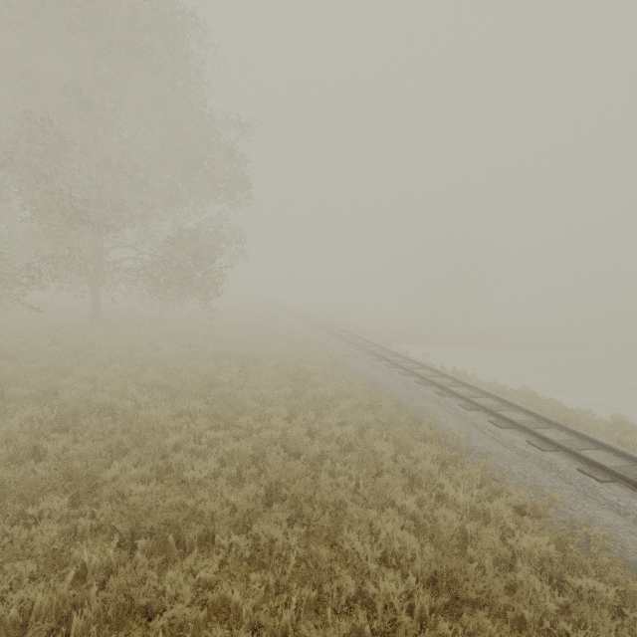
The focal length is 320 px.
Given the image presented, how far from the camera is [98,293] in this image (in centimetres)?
1698

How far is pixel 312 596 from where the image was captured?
3834mm

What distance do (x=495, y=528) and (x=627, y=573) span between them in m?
1.82

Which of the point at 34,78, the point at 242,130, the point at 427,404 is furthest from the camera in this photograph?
the point at 242,130

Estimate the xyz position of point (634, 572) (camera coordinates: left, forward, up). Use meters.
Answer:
(-4.68, 4.72, -3.77)

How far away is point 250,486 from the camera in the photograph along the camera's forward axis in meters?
5.36

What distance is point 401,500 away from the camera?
19.1 ft

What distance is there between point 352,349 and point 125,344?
11127mm

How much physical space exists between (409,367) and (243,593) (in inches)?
488

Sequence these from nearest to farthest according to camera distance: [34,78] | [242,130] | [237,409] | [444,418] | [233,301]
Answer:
[237,409] < [444,418] < [34,78] < [242,130] < [233,301]

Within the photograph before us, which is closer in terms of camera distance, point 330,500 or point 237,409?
point 330,500

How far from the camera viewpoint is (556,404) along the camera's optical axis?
1312 cm

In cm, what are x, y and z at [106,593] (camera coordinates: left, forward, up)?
(218, 327, -283)

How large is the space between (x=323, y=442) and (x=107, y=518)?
166 inches

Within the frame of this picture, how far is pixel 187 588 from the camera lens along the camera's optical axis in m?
3.53

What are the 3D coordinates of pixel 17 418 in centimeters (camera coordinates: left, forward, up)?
(586, 620, -195)

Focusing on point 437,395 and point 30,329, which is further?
point 30,329

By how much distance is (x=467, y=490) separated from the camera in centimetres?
645

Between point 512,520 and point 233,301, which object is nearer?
point 512,520

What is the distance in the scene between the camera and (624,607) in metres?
4.32

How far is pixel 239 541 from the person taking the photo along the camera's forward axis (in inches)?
168
